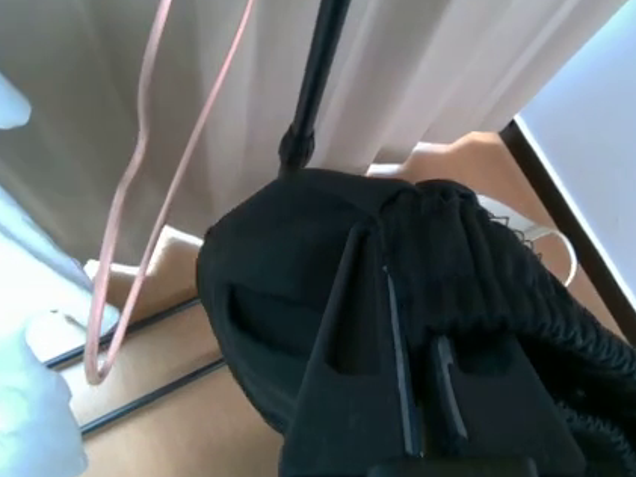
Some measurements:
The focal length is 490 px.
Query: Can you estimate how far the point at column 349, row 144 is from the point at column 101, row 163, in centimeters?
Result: approx. 57.7 cm
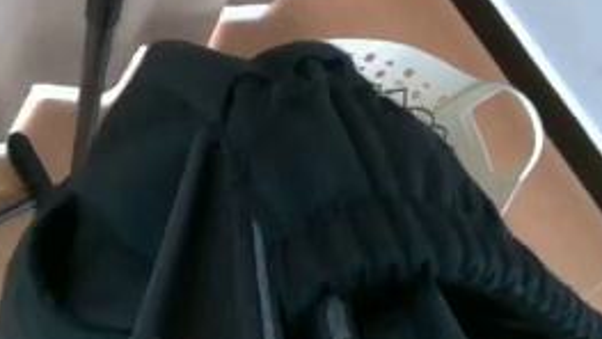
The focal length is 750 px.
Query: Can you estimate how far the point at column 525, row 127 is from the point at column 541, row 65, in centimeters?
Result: approx. 47.7 cm
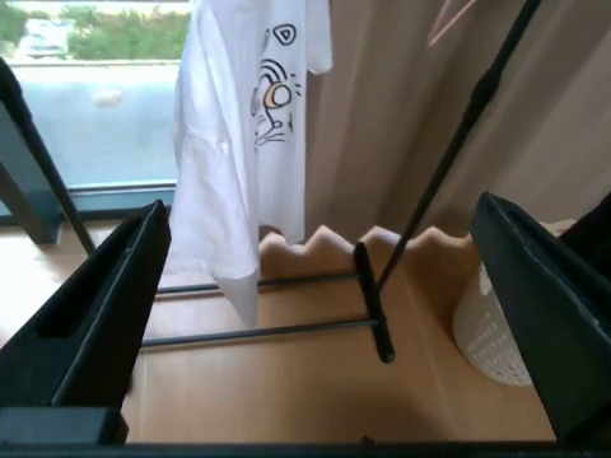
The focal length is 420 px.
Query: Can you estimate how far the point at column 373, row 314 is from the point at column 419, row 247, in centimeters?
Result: approx. 35.1 cm
